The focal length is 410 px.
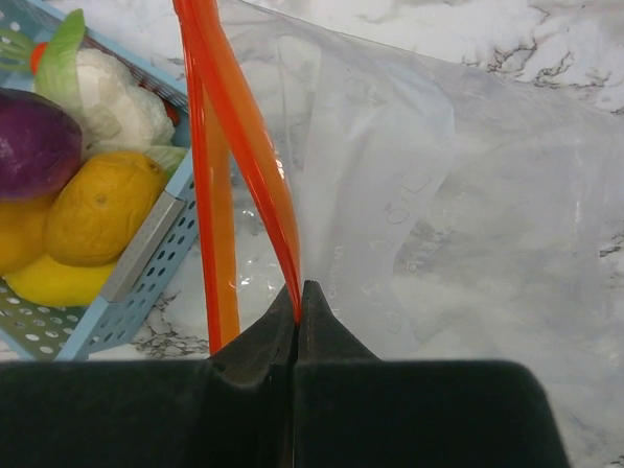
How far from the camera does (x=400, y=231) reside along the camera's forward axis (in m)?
0.312

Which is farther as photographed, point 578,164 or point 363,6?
point 363,6

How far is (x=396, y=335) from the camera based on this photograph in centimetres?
30.3

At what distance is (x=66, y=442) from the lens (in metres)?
0.030

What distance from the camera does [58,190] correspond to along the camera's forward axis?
10.58 inches

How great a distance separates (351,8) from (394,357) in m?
0.288

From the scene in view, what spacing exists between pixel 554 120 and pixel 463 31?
3.95 inches

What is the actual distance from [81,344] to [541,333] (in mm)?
309

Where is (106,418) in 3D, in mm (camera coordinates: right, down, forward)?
(-16, 14, 31)

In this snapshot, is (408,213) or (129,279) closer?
(129,279)

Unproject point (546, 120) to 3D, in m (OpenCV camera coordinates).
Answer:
(0.175, -0.085, 0.300)

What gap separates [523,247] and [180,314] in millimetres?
273

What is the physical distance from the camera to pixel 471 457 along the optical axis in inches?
1.14

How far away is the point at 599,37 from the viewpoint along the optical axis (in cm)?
30.0

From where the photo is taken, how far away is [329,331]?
96mm

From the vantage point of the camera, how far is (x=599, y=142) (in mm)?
290

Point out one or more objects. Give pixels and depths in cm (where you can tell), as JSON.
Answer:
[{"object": "zip-top bag", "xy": [454, 192], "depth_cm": 30.8}, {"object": "zipper", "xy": [239, 140]}]

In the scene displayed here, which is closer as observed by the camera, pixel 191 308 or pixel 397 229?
pixel 397 229
